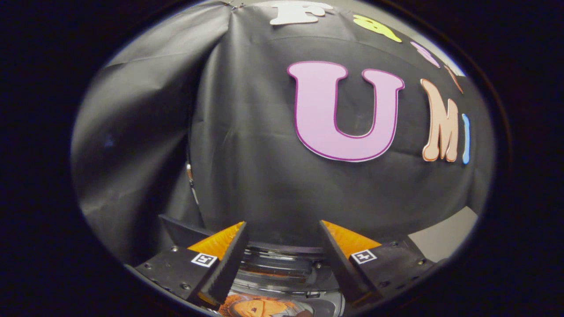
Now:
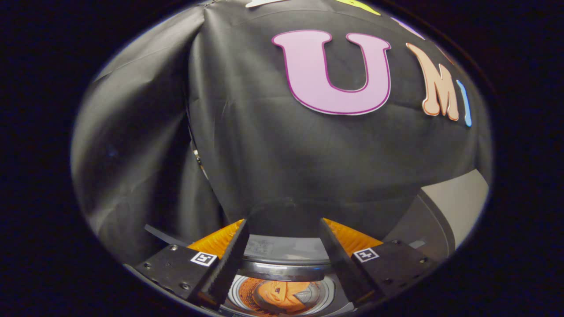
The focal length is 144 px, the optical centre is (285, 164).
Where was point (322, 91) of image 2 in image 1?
[326, 134]
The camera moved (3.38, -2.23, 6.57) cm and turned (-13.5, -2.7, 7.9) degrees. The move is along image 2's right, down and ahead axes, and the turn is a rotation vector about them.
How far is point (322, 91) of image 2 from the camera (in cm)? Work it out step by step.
Same point in image 1: (326, 134)
Lens distortion: too large to triangulate
Depth ≈ 23.7 cm
